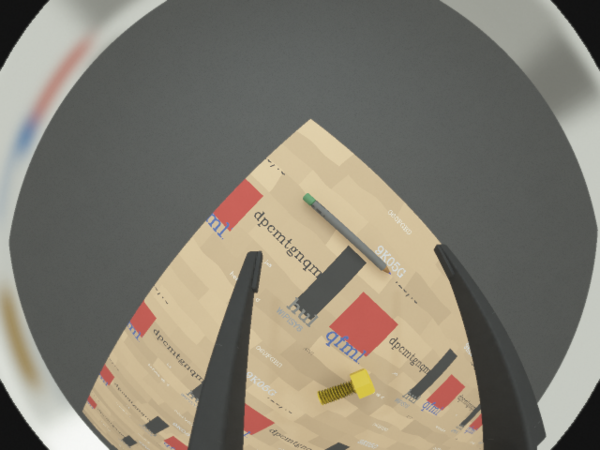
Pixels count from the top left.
In this photo, of the pen @ (x=346, y=232) and the spot at pixel (x=390, y=118), the more distant one is the spot at pixel (x=390, y=118).
Along the camera's viewing axis, the spot at pixel (x=398, y=412) is 150 mm out.
By my estimate, the bolt @ (x=356, y=383) is 138 mm from the camera.
From the viewpoint of this photo, the spot at pixel (x=232, y=286) is 169 mm away.
Taking the spot at pixel (x=414, y=216) as the reference, the spot at pixel (x=156, y=122) is farther away by 998 mm.
